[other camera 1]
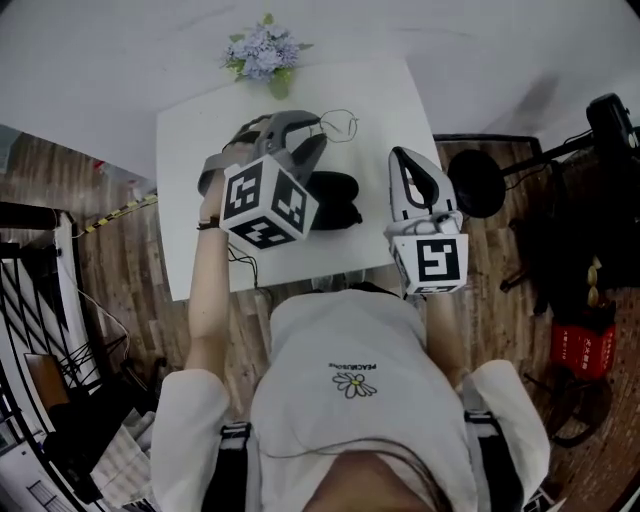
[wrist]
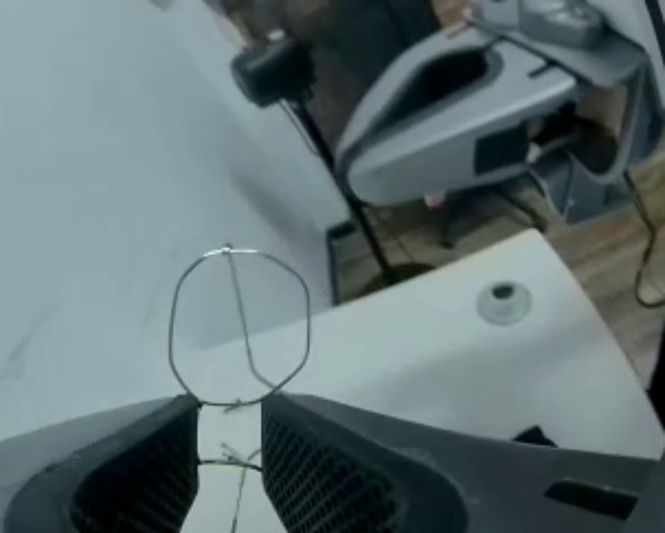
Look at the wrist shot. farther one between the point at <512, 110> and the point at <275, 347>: the point at <275, 347>
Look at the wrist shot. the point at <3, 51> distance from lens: 313 mm
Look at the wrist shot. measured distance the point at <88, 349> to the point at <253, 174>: 1004 mm
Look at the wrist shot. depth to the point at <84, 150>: 462 mm
